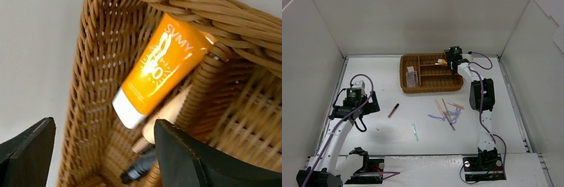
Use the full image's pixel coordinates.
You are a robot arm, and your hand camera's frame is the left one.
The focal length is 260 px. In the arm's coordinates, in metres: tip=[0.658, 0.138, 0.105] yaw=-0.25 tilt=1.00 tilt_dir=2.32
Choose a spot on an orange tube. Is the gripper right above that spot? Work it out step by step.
Orange tube: pixel (161, 68)
Spot straight below the gripper: (173, 97)
Offset right in the image ~ -0.011 m
Offset up in the image ~ 0.020 m
Image right, in the arm's axes = (cos(yaw), sin(yaw)) = (cos(-0.25), sin(-0.25)) = (0.969, -0.247)
Image up, in the arm's axes = (-sin(yaw), cos(yaw)) = (0.247, 0.969)
Move = offset right * image right + offset up * image up = -0.011 * (0.969, -0.247) + 0.020 * (0.247, 0.969) = (-0.006, 0.022) m
Target = tip + move = (0.658, 0.138) + (-0.006, 0.022) = (0.652, 0.160) m
Distance to move = sqrt((-0.006)**2 + 0.022**2) = 0.023 m
Lined up (within 0.02 m)? 0.023 >= 0.02, so no
